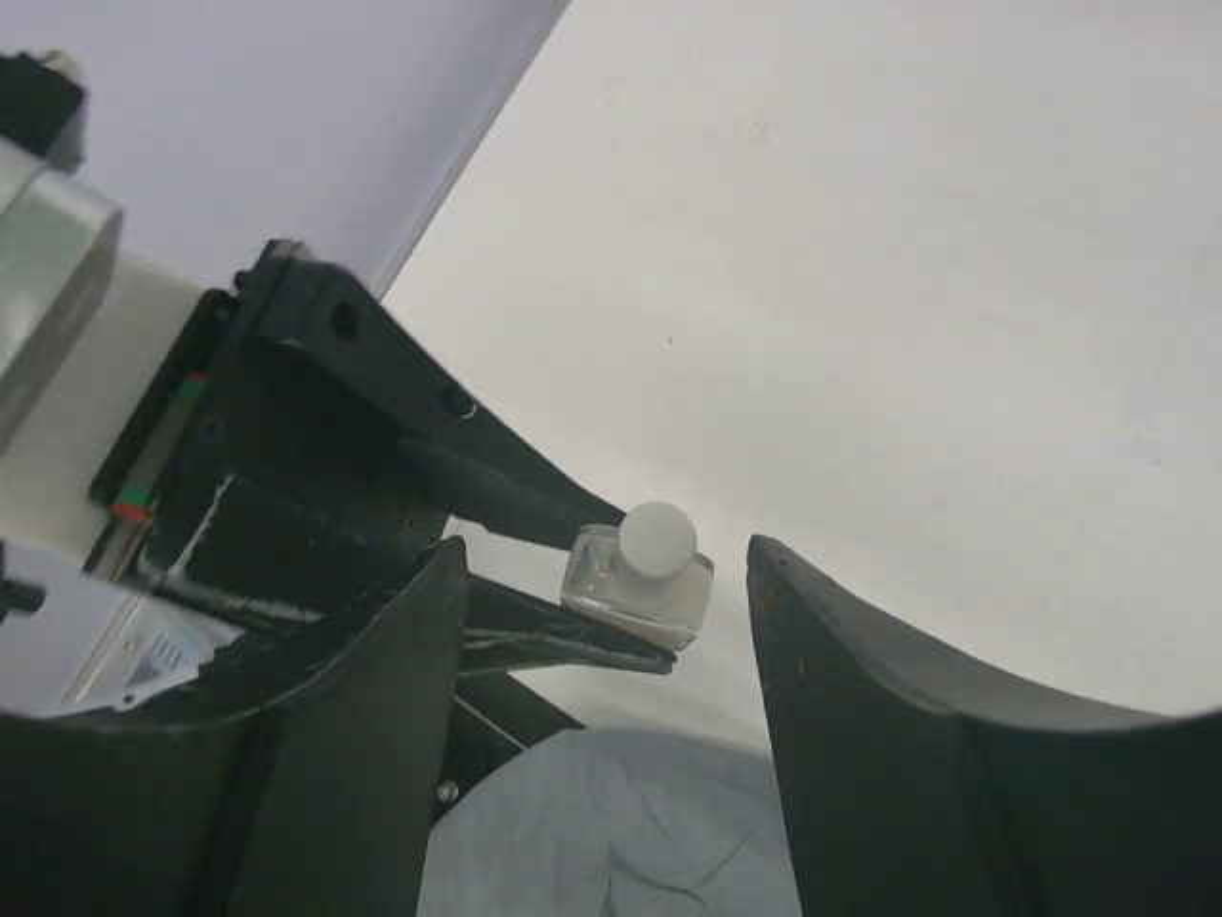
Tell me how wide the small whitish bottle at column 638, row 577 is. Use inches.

1.4 inches

